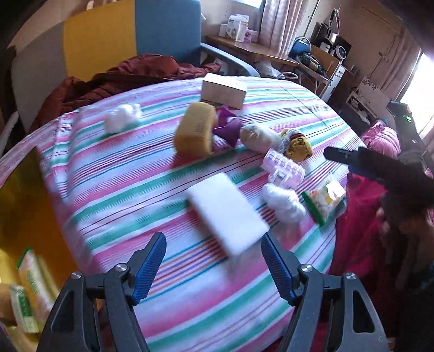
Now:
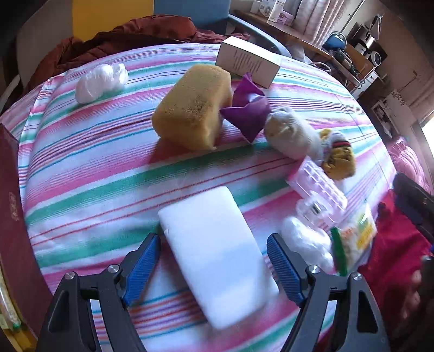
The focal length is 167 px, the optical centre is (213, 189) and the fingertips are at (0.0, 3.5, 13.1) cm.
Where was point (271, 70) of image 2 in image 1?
[241, 95]
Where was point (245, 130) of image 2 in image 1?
[229, 140]
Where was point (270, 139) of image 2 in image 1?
[245, 143]
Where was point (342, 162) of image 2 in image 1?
[298, 147]
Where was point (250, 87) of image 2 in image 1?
[227, 113]
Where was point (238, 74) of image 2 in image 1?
[218, 102]
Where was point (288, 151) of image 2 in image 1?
[256, 148]
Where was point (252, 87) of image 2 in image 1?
[228, 113]
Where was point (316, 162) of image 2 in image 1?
[279, 151]
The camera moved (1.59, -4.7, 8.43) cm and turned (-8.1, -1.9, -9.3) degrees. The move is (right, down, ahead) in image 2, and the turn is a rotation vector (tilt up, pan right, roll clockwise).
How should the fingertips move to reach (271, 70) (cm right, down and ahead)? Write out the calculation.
Same point in image 1: (241, 95)
Lens distortion: too large to triangulate
Depth ≈ 19.4 cm
Right of the camera ≈ 8.8 cm
Down from the camera ≈ -18.0 cm
Offset = (right, down, depth) - fingertips = (8.8, -18.0, 19.4) - (0.0, 3.5, 13.1) = (8.8, -21.5, 6.3) cm
Between the fingers? no
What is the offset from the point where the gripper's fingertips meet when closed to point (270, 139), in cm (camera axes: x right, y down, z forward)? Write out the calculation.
Same point in image 1: (245, 143)
Lens distortion: small
With the camera's turn undone = (245, 143) rotated by (8.1, 1.9, 9.3) degrees = (262, 123)
Disparity in y = 123 - 139 = -16 px
Pixels from centre = 123 - 189 = -66 px
Depth = (focal length * move down - pixels from centre * move ahead) / disparity = (167 * (-4.7) - (-66) * 8.43) / (-16) = (-784.9 - (-556.38)) / (-16) = -228.52 / (-16) = 14.3 cm
Right of the camera ≈ 5.3 cm
Down from the camera ≈ -4.6 cm
Offset = (right, down, depth) - fingertips = (5.3, -4.6, 14.3) - (0.0, 3.5, 13.1) = (5.3, -8.1, 1.2) cm
Between the fingers? no
